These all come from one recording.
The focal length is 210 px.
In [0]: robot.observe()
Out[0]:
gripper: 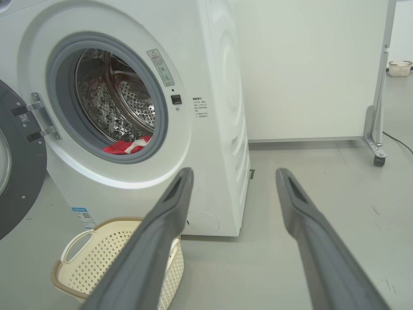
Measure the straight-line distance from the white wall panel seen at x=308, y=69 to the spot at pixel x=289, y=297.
880 millimeters
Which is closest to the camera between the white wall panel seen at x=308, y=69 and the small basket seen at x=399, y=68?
the white wall panel
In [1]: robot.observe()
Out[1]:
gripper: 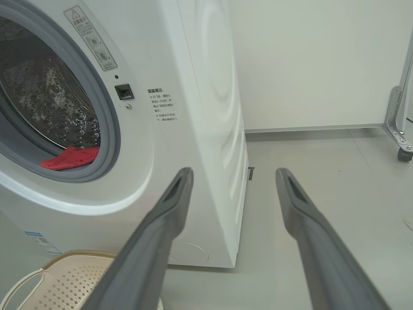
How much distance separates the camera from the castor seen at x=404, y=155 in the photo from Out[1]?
675 millimeters
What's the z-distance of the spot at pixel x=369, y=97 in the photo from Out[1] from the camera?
758 millimeters
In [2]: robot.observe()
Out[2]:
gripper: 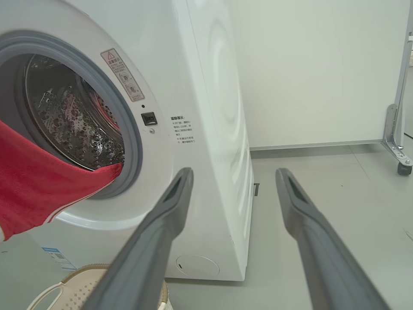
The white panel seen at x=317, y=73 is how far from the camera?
778 millimeters
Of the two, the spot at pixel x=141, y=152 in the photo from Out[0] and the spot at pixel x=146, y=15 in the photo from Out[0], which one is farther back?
the spot at pixel x=141, y=152 in the photo from Out[0]
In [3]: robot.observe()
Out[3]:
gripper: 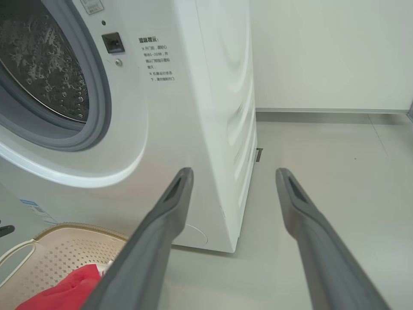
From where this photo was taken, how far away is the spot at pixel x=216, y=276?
456 millimeters
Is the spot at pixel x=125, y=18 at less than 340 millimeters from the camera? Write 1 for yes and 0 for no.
1
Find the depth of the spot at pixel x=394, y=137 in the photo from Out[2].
810 millimeters
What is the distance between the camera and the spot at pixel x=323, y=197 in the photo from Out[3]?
570 millimeters
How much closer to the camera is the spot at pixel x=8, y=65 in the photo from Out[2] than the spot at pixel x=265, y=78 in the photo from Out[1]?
436 millimeters
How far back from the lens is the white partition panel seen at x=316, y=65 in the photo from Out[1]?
749 millimeters
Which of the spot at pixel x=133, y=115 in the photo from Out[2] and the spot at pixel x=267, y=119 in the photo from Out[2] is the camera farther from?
the spot at pixel x=267, y=119 in the photo from Out[2]
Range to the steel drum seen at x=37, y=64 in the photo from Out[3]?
455 millimeters
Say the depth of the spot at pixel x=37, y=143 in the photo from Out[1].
484 millimeters
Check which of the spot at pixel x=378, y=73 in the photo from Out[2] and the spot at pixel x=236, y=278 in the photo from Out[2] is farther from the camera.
the spot at pixel x=378, y=73 in the photo from Out[2]
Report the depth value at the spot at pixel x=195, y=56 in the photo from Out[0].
430 millimeters
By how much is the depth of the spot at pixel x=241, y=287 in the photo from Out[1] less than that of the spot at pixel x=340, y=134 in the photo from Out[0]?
529 millimeters
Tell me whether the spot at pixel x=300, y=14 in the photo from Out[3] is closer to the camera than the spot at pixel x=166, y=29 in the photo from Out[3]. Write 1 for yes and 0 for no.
0
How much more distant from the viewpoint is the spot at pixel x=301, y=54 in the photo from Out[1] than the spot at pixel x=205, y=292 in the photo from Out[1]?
260 millimeters
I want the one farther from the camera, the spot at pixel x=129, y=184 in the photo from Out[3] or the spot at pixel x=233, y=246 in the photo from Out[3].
the spot at pixel x=233, y=246 in the photo from Out[3]
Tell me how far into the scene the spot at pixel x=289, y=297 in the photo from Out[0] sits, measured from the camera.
466 millimeters
